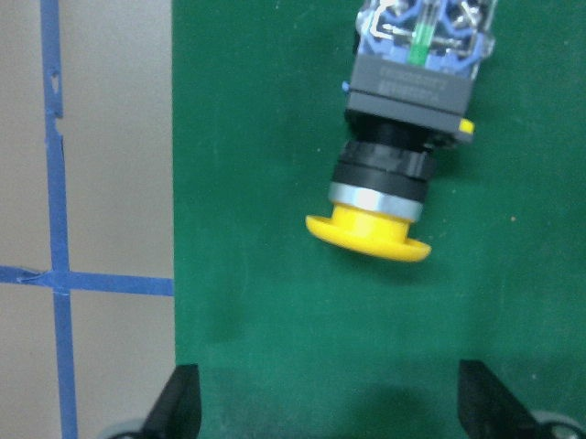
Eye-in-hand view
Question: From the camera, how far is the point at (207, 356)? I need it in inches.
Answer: That's 6.3 in.

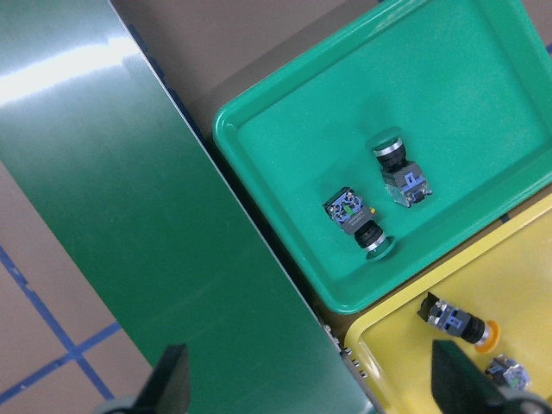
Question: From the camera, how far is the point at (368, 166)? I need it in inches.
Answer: That's 17.7 in.

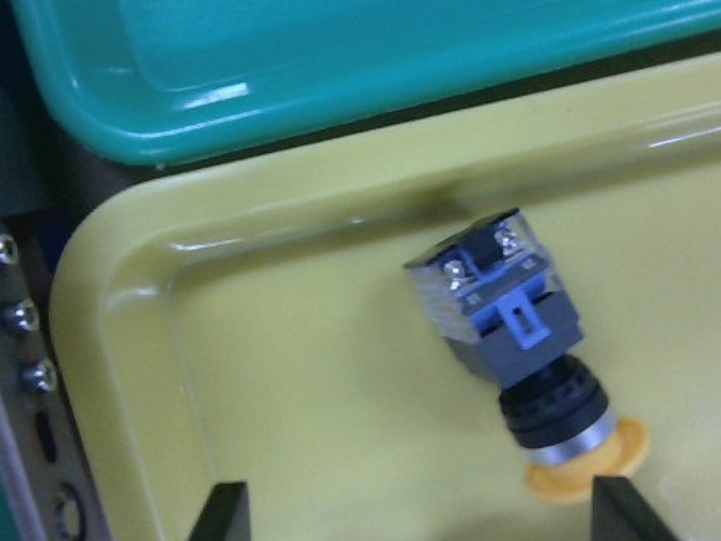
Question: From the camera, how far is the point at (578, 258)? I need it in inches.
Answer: That's 8.5 in.

